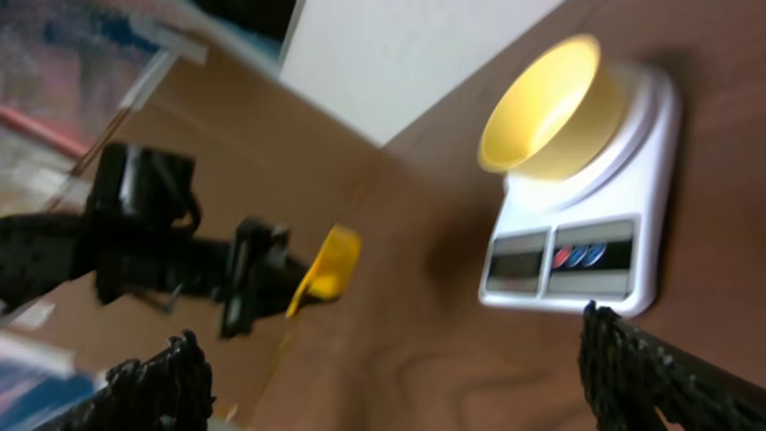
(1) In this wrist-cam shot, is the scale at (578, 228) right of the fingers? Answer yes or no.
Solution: yes
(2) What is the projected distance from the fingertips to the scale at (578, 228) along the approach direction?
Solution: 18.5cm
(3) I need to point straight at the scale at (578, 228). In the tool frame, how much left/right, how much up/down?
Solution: right by 14.6cm, down by 5.8cm
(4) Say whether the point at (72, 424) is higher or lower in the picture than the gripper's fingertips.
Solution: lower
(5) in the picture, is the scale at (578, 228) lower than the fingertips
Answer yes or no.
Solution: no
